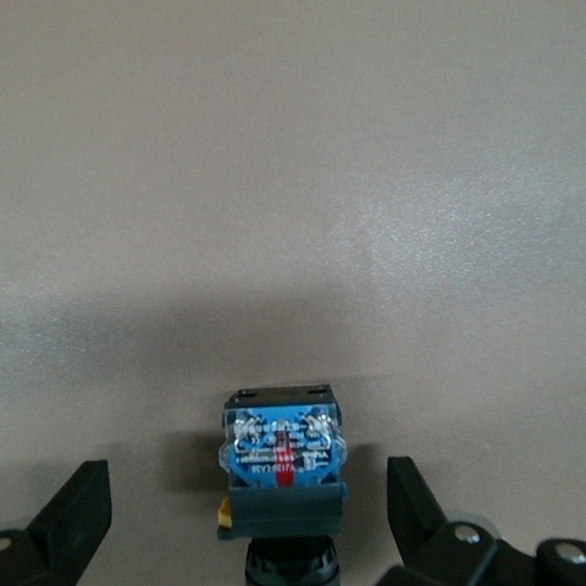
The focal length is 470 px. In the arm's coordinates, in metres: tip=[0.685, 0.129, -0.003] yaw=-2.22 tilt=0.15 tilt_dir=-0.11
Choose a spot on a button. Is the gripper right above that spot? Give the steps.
Button: at (283, 471)
Where the gripper would land: (248, 466)
Error right in the picture ≈ 0.013 m
Error up in the picture ≈ 0.009 m
Picture right, in the arm's axes = (cos(yaw), sin(yaw)) = (cos(-2.22), sin(-2.22)) = (-0.605, -0.797)
Picture up, in the arm's axes = (-sin(yaw), cos(yaw)) = (0.797, -0.605)
Move = error right × picture right + error up × picture up = 0.013 × (-0.605, -0.797) + 0.009 × (0.797, -0.605) = (-0.001, -0.016) m
New position = tip + move = (0.685, 0.129) + (-0.001, -0.016) = (0.684, 0.113) m
Length of the move = √((-0.001)² + (-0.016)²) = 0.016 m
Lined up (within 0.02 m)? 0.016 < 0.02, so yes
